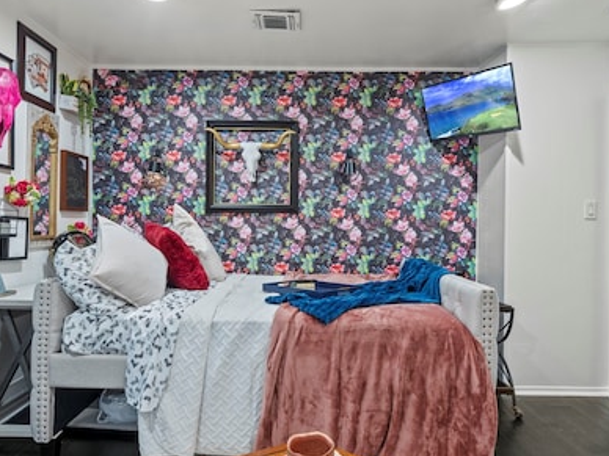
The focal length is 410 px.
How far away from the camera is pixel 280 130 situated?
10.9ft

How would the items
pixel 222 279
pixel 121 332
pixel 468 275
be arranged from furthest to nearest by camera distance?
pixel 468 275 → pixel 222 279 → pixel 121 332

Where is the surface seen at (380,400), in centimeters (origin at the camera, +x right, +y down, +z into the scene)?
(32, 74, 174)

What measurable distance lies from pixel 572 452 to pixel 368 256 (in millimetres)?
1765

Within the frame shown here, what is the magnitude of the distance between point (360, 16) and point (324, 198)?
1372mm

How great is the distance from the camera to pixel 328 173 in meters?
3.34

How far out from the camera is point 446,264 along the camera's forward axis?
334 cm

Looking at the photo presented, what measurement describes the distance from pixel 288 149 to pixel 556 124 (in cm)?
196

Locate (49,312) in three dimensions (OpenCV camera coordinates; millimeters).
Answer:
(-1141, 378, 1798)

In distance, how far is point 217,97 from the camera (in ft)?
10.8

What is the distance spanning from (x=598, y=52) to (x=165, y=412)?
3503 millimetres

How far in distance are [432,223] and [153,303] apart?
7.48 ft

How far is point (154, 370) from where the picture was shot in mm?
1752

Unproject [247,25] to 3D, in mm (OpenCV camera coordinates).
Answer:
(-371, -1305, 2599)

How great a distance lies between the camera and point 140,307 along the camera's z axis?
6.29 feet

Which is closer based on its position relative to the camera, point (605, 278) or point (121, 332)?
point (121, 332)

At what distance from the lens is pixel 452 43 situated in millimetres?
2861

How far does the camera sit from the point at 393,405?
174 cm

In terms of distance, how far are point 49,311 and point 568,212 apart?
3.20 metres

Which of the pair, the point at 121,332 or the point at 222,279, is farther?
the point at 222,279

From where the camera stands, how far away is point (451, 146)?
3.32 metres

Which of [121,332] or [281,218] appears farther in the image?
[281,218]

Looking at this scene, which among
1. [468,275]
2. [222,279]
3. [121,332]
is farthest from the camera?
[468,275]
